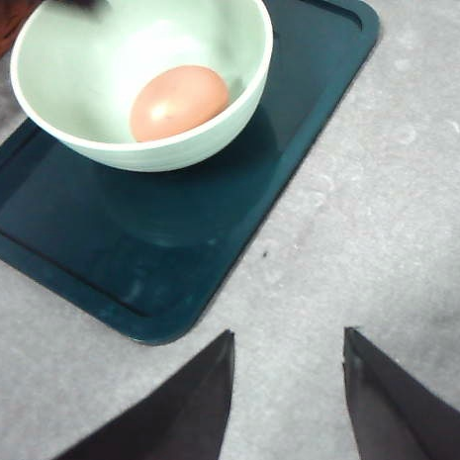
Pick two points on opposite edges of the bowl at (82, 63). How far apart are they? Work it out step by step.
Real size ≈ 12.3 cm
Edges: (12, 85), (264, 85)
Size in pixels = 264 - 12 = 252 px
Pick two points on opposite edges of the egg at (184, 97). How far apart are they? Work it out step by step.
Real size ≈ 5.6 cm
Edges: (130, 118), (223, 83)
Size in pixels = sqrt((223 - 130)^2 + (118 - 83)^2) = 99 px
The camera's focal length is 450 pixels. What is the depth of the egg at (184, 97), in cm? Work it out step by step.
Depth = focal length * real size / size in pixels = 450 * 5.6 / 99 = 25.5 cm
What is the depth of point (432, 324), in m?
0.233
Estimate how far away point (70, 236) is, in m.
0.252
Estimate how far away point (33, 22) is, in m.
0.231
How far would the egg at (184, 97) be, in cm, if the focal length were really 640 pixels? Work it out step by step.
Depth = focal length * real size / size in pixels = 640 * 5.6 / 99 = 36.2 cm
